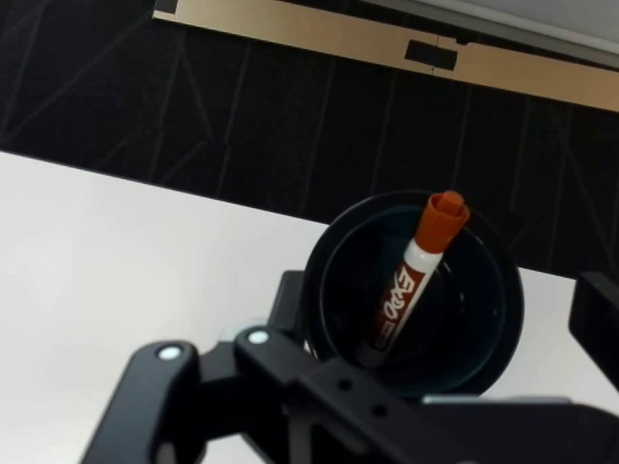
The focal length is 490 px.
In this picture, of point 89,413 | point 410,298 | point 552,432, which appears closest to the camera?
point 552,432

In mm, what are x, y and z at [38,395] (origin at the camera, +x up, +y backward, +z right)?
(-94, -295, -155)

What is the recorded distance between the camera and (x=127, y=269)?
1.004ft

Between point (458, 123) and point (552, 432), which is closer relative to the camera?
point (552, 432)

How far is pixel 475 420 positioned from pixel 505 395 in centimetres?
25.3

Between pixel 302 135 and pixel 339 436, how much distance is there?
1.066 metres

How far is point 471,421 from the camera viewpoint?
0.087 metres

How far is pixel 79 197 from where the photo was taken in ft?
1.018

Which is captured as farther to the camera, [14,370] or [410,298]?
[14,370]

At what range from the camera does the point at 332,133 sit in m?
1.123

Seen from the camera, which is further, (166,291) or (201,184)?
(201,184)

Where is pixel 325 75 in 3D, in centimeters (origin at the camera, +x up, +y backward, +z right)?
(36.3, -114.2, 3.8)

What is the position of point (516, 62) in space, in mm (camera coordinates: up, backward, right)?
(413, -1173, 504)

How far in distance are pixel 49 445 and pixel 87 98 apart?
96.2 centimetres

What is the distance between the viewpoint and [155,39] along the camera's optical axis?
3.697ft

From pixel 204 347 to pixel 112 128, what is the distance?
91.5cm

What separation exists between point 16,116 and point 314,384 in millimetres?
1200

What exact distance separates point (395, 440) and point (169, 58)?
1.173 metres

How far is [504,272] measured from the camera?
230mm

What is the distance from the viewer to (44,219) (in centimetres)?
30.7

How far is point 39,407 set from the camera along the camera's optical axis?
295mm

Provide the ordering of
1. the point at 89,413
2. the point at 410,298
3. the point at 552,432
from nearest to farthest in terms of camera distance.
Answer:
the point at 552,432, the point at 410,298, the point at 89,413

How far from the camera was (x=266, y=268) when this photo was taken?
31.1 centimetres
